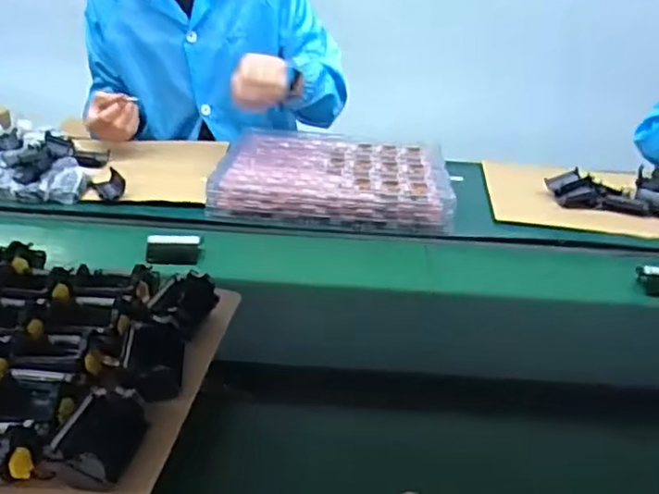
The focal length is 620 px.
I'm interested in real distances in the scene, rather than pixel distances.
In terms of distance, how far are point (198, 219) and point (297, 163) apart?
19.0cm

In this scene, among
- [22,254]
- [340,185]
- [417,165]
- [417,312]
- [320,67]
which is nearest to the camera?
[22,254]

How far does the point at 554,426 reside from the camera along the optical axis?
703 mm

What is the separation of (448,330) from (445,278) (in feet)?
0.330

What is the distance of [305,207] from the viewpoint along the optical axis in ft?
2.978

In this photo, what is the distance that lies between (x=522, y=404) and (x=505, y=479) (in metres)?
0.086

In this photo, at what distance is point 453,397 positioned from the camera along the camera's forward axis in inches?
30.01

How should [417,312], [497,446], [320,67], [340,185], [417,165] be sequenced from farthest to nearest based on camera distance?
1. [320,67]
2. [417,165]
3. [340,185]
4. [417,312]
5. [497,446]

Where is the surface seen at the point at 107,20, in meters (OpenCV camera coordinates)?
(-0.419, -0.428, 1.180)

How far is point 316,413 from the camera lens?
77.3 cm

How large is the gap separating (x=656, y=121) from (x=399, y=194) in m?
0.730

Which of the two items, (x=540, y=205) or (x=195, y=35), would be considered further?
(x=195, y=35)

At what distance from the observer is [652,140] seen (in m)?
1.329

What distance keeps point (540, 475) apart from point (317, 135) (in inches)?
28.08

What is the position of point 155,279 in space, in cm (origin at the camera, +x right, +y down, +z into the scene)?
(-17.3, 3.3, 62.1)

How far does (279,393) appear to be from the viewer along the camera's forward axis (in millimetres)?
767

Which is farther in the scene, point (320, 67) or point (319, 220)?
point (320, 67)

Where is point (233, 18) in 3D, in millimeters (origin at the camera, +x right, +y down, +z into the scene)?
(-182, -434, 1183)

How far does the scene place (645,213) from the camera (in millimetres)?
1002

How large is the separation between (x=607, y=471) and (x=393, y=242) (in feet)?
1.333

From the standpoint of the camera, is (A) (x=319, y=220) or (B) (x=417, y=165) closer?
(A) (x=319, y=220)

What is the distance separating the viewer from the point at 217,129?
122.7cm

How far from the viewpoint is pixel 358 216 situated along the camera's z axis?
0.903 meters
